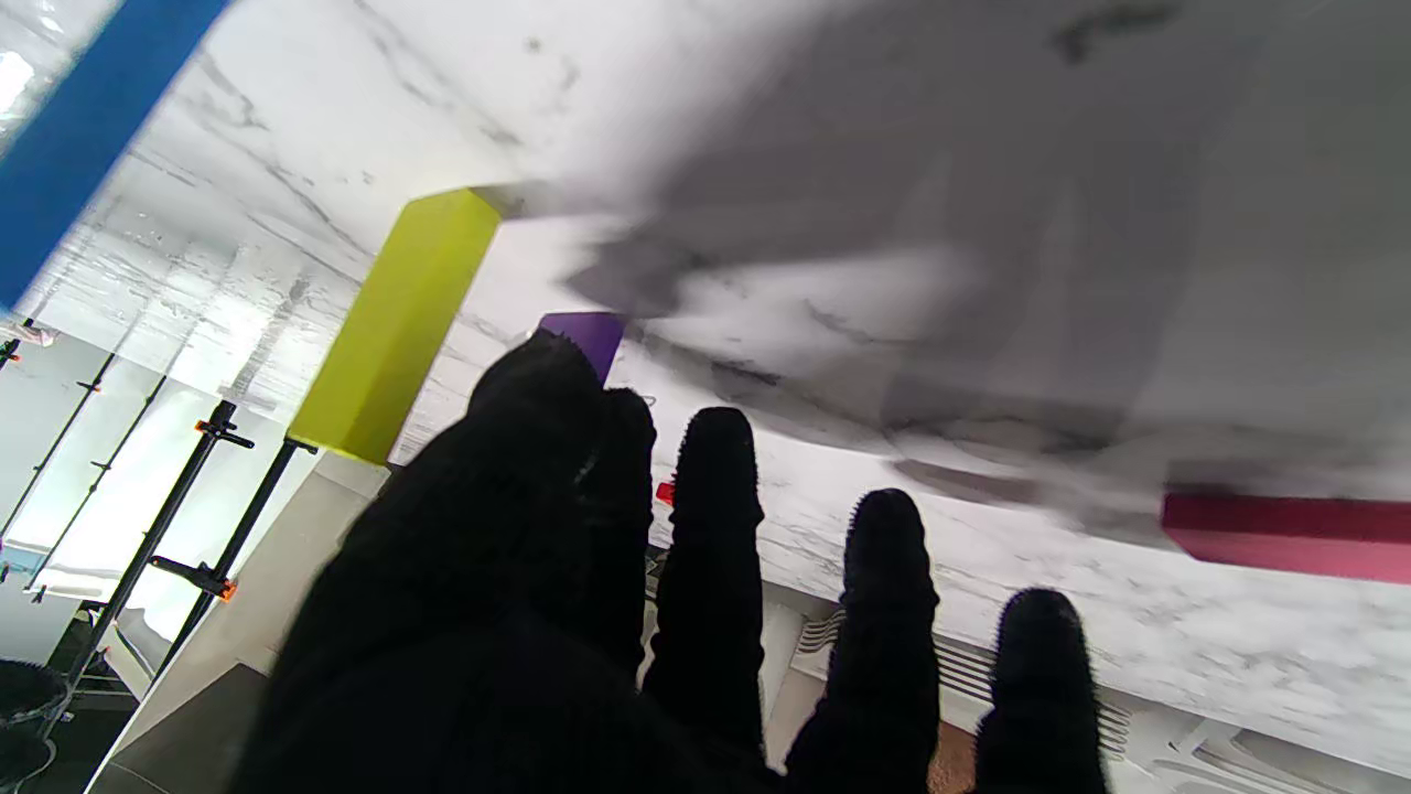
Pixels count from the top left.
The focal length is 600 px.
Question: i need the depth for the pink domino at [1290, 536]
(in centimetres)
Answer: 9.1 centimetres

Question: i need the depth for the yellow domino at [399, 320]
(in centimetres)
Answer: 8.6 centimetres

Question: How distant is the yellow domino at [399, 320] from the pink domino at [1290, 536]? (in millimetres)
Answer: 138 millimetres

